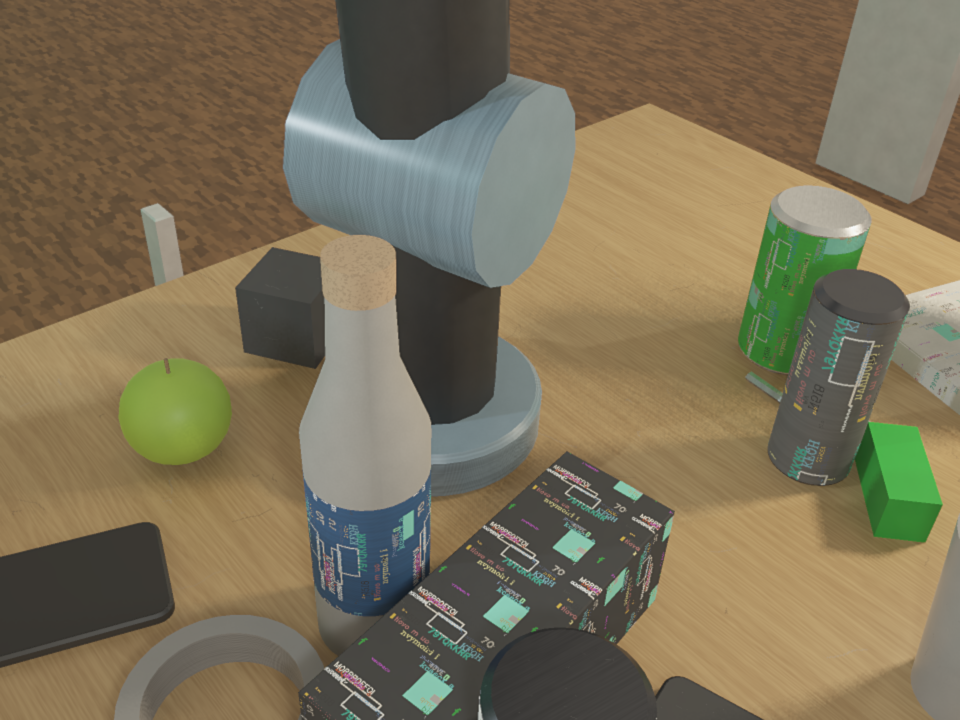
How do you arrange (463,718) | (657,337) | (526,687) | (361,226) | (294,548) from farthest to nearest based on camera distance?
(657,337)
(294,548)
(361,226)
(463,718)
(526,687)

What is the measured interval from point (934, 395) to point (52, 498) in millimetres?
592

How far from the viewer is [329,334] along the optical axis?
1.368 feet

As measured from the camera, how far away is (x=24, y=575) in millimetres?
549

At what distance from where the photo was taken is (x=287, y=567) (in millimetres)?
570

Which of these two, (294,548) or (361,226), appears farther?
(294,548)

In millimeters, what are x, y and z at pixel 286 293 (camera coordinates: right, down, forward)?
(-132, -45, 686)

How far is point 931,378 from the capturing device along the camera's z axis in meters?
0.714

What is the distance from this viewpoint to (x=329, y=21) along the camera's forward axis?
3.784 metres

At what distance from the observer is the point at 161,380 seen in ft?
1.970

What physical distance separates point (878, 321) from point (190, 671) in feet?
1.345

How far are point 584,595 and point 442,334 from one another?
0.582 ft

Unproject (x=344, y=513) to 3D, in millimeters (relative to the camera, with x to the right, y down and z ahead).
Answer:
(-61, 69, 453)

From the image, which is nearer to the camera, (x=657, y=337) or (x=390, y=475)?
(x=390, y=475)

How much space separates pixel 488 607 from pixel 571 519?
0.230 feet

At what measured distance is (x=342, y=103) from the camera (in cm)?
51.5

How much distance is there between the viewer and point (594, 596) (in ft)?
1.545
